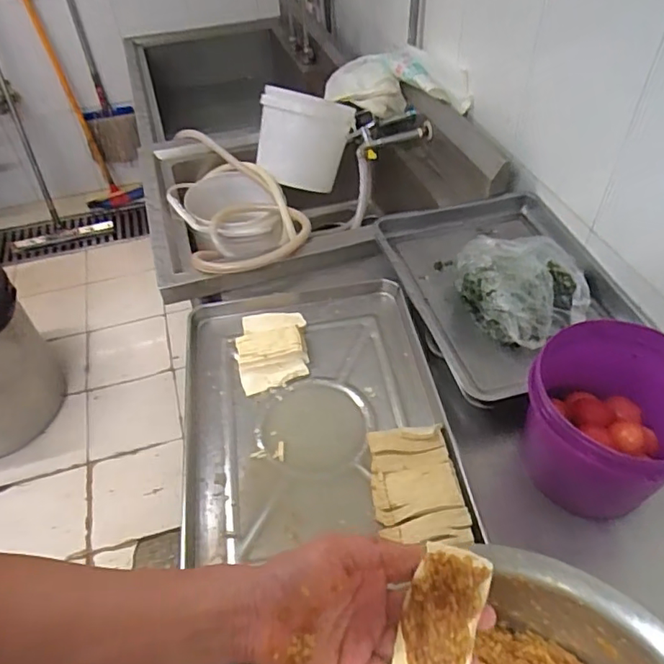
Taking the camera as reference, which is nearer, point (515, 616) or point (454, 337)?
point (515, 616)

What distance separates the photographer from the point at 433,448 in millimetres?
823

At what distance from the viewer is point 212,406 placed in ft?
3.115

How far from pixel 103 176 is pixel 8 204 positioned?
388mm

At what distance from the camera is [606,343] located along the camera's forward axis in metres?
0.795

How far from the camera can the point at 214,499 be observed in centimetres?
83.0

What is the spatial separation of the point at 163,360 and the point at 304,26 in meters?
1.141

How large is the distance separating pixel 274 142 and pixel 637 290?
85.6 centimetres

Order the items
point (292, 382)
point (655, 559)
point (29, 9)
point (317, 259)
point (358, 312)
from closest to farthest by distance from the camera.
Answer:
point (655, 559)
point (292, 382)
point (358, 312)
point (317, 259)
point (29, 9)

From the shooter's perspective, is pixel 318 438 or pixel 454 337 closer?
pixel 318 438

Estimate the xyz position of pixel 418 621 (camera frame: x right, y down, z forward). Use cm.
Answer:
(6.5, 21.7, 41.7)

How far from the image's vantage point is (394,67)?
1.349m

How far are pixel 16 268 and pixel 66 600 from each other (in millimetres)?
2070

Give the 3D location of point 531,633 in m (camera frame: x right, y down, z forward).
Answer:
(0.234, 0.354, 0.654)

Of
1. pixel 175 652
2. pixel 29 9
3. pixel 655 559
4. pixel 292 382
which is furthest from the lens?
pixel 29 9

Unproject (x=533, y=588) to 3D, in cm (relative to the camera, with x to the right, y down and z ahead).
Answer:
(22.6, 28.8, 62.5)

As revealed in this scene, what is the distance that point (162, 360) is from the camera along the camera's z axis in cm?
187.4

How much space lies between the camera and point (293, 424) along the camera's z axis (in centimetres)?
91.7

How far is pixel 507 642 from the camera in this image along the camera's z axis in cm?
63.6

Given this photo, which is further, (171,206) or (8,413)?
(8,413)

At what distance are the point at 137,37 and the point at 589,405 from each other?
5.680ft

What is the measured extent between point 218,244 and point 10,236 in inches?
57.97

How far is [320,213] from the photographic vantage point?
1594 millimetres
